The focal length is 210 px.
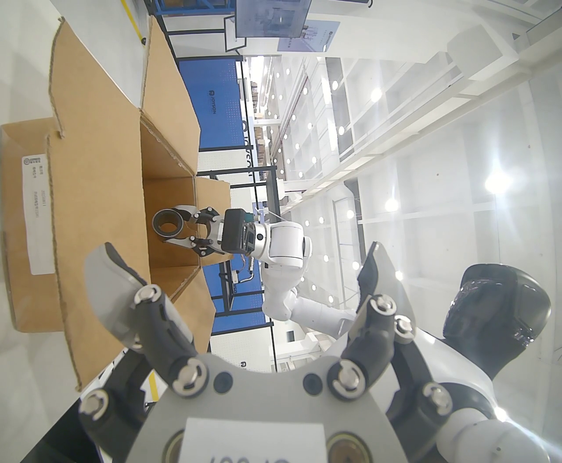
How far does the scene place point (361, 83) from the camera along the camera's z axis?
166.72 inches

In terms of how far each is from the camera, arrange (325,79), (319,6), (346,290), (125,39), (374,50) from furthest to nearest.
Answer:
(346,290) → (325,79) → (374,50) → (319,6) → (125,39)

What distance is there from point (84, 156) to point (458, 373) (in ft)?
1.915

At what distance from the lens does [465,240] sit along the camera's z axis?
346.8 cm

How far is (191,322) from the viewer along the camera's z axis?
0.327 meters

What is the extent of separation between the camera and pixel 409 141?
4110 millimetres

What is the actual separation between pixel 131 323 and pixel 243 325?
3.491 metres

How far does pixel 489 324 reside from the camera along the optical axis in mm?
422

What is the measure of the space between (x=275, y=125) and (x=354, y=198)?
311.9cm

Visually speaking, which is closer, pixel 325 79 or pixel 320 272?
pixel 325 79

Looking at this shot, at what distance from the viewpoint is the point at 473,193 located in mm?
3353

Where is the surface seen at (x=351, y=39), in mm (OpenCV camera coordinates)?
(1118, -2648, 2669)

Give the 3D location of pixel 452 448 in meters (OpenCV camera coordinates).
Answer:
(0.265, 0.307, 0.258)

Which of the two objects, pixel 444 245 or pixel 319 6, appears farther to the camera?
pixel 444 245

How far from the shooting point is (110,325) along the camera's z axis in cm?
7.9

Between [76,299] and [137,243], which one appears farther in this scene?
[137,243]

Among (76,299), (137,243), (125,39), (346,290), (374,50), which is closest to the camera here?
(76,299)

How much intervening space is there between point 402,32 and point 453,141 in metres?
2.097

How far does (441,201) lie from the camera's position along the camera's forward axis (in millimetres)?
3733

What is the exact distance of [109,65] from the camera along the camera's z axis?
4.789 ft

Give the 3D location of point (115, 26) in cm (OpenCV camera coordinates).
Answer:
(-126.1, -172.0, 154.7)

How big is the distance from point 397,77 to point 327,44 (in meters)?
1.830

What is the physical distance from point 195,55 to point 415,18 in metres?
3.038
